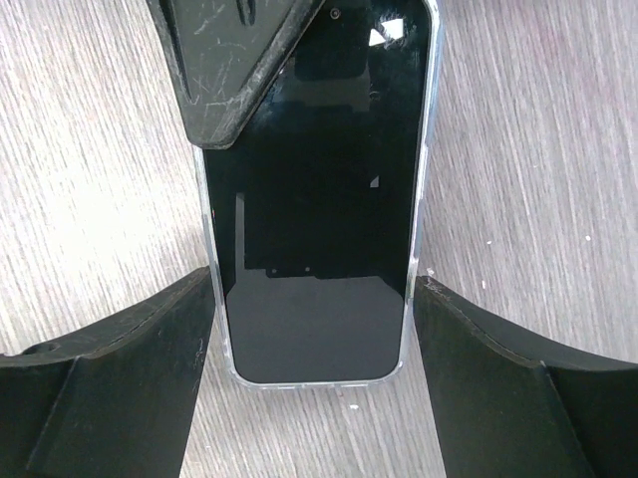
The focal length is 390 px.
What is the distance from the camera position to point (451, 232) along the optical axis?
0.638ft

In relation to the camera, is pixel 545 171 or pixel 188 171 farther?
pixel 545 171

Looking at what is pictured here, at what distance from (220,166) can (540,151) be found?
0.163 meters

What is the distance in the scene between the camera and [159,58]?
168 millimetres

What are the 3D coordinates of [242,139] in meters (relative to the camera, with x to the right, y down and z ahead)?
(-0.025, -0.032, 0.125)

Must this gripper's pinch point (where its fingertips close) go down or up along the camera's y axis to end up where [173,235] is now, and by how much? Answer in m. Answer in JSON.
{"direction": "up", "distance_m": 0.019}

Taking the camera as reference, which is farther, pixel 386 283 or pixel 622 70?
pixel 622 70

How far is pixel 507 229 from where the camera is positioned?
0.652 feet

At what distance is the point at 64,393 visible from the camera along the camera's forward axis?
2.41 inches

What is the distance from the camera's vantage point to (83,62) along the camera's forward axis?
163mm

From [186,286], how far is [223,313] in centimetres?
2.1

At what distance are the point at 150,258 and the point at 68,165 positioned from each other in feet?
0.170

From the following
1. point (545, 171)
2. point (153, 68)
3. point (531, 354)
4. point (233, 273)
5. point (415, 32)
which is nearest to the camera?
point (531, 354)

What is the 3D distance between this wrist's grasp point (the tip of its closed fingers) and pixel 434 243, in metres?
0.075

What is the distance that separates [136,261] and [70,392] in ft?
0.391

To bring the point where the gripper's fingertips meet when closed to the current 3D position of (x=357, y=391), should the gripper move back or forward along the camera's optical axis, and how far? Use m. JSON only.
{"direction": "forward", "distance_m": 0.045}

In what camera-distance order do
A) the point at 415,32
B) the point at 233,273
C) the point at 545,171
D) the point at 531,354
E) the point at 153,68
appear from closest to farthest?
1. the point at 531,354
2. the point at 415,32
3. the point at 233,273
4. the point at 153,68
5. the point at 545,171

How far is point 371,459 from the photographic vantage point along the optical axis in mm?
199

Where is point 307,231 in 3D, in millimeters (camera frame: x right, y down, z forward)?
(-4, -2, 134)

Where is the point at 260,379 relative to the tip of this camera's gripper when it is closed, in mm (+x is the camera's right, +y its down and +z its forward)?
(-20, 36, 0)

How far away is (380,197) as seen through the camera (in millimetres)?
131

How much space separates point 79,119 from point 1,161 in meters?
0.036

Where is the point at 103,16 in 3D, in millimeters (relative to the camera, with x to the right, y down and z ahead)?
(-92, -94, 163)

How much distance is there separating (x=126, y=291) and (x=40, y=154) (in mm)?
68

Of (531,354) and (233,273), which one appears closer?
(531,354)

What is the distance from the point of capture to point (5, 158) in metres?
0.162

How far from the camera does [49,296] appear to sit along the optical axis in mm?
169
